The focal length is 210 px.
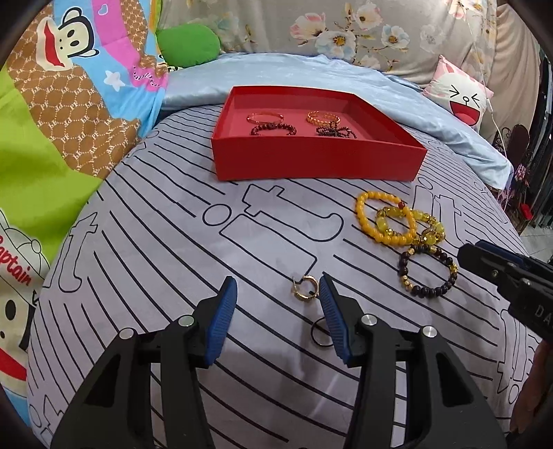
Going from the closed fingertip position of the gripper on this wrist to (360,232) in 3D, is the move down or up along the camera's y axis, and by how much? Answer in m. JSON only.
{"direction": "up", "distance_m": 0.028}

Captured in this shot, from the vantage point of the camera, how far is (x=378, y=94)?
1.526 ft

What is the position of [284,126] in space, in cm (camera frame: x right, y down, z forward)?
(1.2, -15.0, 30.1)

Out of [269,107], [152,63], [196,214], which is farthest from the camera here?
[152,63]

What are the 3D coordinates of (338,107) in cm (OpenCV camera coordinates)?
(12.5, -23.6, 37.0)

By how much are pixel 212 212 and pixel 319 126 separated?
0.241 meters

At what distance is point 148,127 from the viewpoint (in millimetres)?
323

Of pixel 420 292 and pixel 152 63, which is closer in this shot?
pixel 420 292

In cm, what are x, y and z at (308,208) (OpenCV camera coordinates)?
(2.8, -1.4, 18.9)

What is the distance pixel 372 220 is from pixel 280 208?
8.6 centimetres

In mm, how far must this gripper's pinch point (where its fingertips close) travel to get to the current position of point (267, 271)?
17

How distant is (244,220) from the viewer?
0.579ft

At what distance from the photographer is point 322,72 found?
0.603 metres

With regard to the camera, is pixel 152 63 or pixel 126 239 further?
pixel 152 63

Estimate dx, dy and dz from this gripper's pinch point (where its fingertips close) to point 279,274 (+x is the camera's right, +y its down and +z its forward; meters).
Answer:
(0.002, 0.000, 0.015)

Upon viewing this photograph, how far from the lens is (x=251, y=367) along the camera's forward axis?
0.337 feet

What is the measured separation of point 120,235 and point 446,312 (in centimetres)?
29.1

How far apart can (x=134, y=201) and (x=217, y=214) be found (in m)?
0.098

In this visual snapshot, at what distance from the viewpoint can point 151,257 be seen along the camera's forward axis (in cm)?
14.5

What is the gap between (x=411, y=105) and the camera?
0.477 m

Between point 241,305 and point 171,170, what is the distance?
17.8cm

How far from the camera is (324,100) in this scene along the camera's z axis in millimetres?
357

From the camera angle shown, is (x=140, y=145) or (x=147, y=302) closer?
(x=147, y=302)

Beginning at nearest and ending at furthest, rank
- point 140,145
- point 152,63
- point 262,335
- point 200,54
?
point 262,335, point 140,145, point 152,63, point 200,54

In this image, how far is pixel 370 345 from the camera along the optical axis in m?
0.062

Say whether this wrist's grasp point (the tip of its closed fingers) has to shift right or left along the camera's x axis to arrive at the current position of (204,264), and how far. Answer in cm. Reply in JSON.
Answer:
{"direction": "left", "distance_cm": 5.2}

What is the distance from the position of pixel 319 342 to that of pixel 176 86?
0.552 meters
